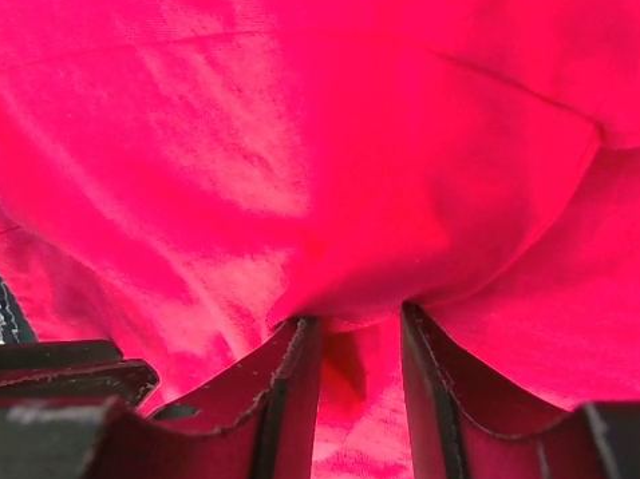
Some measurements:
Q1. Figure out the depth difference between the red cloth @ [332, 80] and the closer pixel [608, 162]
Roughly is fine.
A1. 2 cm

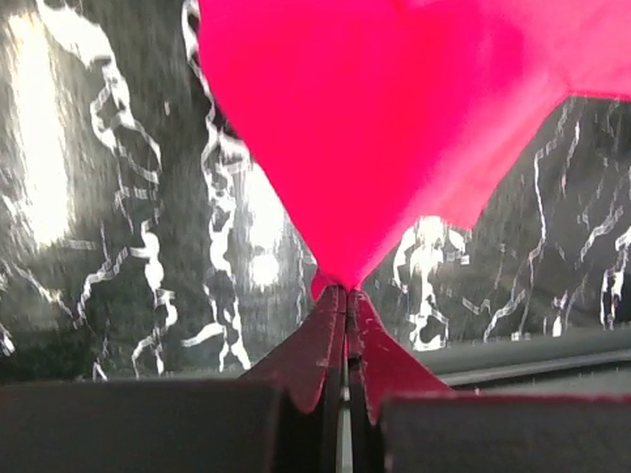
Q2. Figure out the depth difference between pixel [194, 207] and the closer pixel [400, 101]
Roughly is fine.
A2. 4 cm

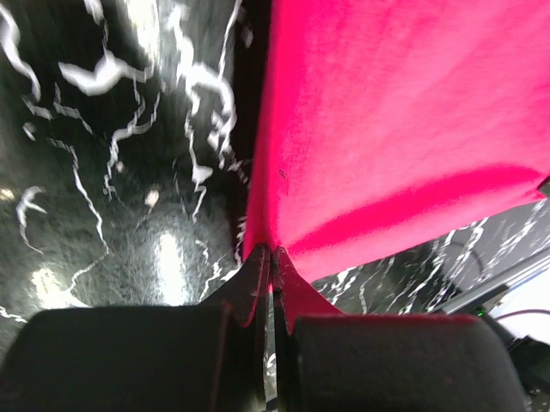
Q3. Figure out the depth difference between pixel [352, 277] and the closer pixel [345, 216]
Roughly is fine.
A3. 9 cm

